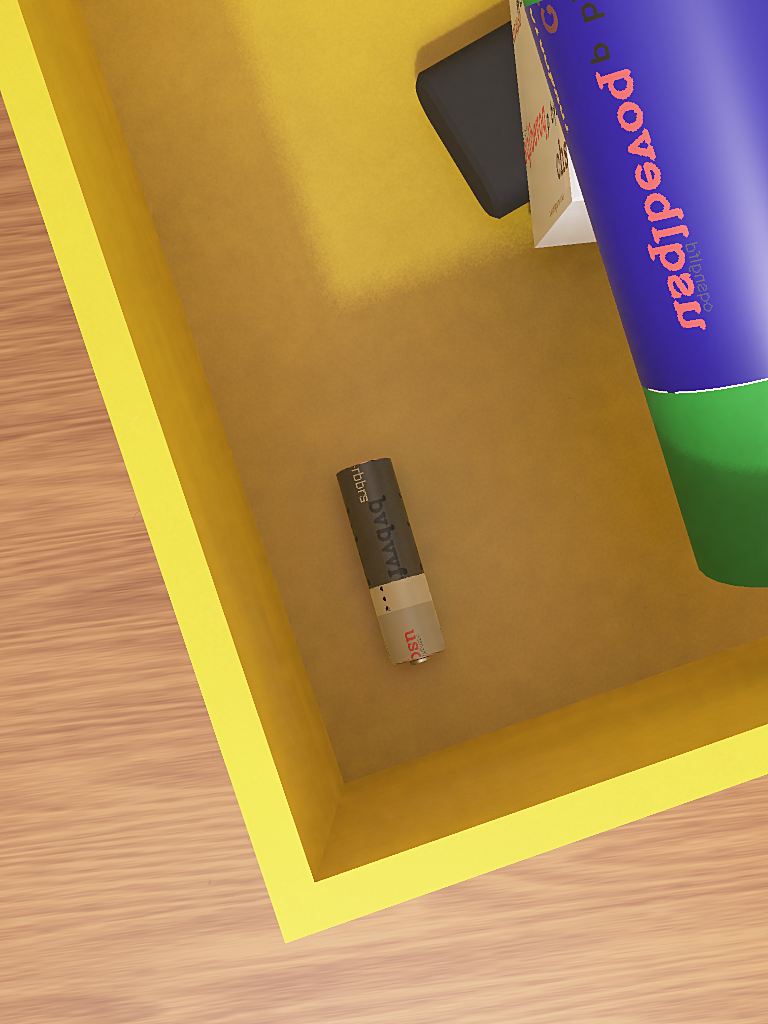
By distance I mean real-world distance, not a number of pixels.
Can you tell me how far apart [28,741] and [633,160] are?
0.218m

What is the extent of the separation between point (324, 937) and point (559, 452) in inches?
5.34

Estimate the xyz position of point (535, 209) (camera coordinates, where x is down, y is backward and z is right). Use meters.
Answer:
(-0.073, -0.385, 0.036)

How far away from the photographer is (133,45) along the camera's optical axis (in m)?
0.417

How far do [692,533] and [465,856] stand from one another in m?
0.106

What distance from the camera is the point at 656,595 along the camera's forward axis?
1.330 feet

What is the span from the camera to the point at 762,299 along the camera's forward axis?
282 mm

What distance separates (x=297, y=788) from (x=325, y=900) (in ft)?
0.097

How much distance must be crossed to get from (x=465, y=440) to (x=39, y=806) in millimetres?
142

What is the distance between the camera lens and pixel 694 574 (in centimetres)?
40.6

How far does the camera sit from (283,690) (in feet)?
0.999

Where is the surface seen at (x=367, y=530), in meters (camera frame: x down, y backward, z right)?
(0.005, -0.393, -0.004)

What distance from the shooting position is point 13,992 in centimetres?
40.0

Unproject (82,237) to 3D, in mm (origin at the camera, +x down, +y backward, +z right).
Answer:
(-42, -243, -46)

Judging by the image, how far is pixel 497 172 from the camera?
0.394 m

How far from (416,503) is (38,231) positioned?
121 mm

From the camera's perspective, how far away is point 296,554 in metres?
0.406

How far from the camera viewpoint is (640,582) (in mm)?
406
